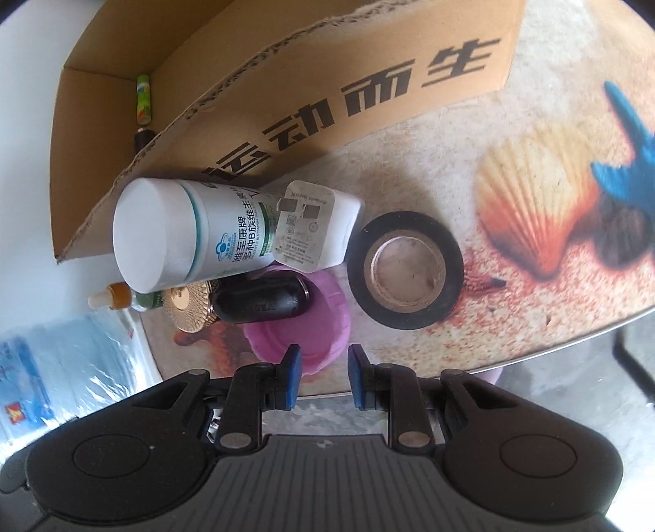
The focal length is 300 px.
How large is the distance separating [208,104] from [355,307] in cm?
14.0

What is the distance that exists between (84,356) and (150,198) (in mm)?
506

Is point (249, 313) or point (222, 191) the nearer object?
point (222, 191)

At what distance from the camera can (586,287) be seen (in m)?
0.128

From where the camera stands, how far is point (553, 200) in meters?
0.130

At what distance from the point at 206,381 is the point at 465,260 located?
0.464ft

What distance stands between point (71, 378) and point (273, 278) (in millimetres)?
484

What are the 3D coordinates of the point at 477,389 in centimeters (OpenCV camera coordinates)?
(4.2, 3.1, 7.4)

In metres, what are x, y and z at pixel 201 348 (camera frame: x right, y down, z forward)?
(-0.113, 0.063, 0.258)

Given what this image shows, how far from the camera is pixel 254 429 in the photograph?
6.1 cm

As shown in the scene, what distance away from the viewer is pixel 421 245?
166 mm

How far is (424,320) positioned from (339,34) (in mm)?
139

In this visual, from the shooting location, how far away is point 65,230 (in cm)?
16.9

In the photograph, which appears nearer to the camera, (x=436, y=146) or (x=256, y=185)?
(x=436, y=146)

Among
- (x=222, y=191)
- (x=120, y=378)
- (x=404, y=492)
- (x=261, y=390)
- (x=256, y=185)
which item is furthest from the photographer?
(x=120, y=378)

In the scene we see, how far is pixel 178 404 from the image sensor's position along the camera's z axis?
0.220 ft

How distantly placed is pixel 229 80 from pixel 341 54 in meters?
0.036

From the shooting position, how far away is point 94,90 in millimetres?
195

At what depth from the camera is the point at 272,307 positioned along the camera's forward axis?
0.177 metres

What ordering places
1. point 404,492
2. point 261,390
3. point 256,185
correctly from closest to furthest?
point 404,492, point 261,390, point 256,185

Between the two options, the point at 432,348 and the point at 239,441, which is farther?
the point at 432,348

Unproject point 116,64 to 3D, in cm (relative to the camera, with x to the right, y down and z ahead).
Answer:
(-21.5, -22.2, 20.0)

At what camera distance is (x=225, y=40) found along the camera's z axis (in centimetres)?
19.8
